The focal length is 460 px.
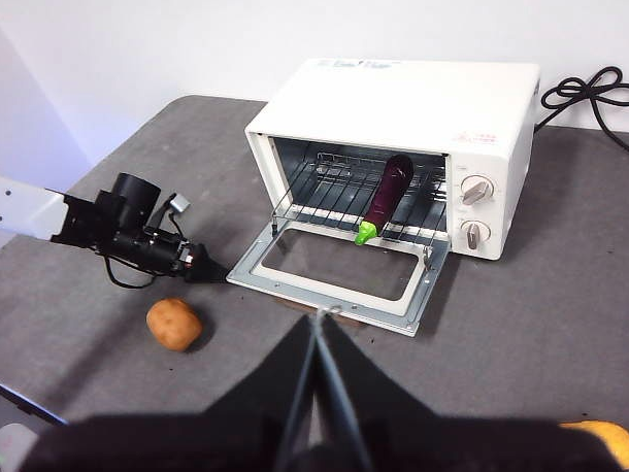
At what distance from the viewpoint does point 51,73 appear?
1432 millimetres

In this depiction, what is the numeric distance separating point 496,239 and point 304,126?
11.64 inches

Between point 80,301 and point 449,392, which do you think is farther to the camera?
point 80,301

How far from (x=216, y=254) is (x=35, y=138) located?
1112 millimetres

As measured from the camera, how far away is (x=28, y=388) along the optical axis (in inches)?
26.56

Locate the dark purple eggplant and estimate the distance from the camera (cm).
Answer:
[392, 189], 64.5 cm

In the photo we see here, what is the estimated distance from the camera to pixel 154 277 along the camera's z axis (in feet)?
2.55

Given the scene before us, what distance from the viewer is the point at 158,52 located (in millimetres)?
1174

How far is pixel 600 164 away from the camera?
2.464ft

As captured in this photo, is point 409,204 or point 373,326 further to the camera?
point 409,204

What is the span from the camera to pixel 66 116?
62.03 inches

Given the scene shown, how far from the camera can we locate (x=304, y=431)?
0.365 ft

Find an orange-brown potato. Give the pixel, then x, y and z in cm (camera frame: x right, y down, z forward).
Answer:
[173, 325], at (-19.1, 12.1, 63.5)

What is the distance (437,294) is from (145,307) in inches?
17.62

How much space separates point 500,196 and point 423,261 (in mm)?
139

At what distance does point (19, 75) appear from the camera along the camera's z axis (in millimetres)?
1441

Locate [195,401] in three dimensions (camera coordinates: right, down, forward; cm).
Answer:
(-15.5, 21.6, 60.8)

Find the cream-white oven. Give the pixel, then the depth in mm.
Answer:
[414,102], 617 mm

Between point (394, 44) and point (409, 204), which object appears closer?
point (409, 204)

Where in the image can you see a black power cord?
(587, 94)

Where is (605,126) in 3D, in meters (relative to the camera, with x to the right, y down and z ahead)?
(0.482, -0.182, 0.769)
